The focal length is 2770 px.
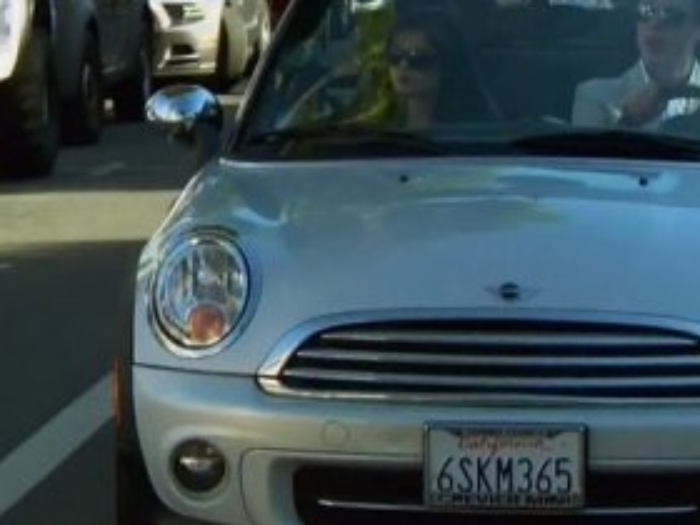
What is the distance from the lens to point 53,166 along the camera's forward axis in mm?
17031

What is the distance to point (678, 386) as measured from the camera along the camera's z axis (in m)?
5.86

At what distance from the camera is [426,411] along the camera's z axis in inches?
230

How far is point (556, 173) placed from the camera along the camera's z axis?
6674 millimetres

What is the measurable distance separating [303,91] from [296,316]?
1444 mm

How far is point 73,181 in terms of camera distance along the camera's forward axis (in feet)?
54.3

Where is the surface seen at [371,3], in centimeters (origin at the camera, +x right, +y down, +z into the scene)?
(6, -70, 745)

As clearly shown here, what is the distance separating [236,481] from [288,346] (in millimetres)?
314

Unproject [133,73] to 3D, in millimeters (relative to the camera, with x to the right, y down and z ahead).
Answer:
(-1556, -1359, 19998)

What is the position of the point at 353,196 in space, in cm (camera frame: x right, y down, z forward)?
(1, -16, 650)

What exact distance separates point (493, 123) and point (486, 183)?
1.98 feet

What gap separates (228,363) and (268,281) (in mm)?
209

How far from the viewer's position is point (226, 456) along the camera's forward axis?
236 inches

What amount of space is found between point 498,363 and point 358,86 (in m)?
1.58

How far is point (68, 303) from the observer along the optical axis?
37.8 feet

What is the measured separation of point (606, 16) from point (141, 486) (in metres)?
2.00

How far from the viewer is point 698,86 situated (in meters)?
7.19

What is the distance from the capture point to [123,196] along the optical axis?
1568 cm
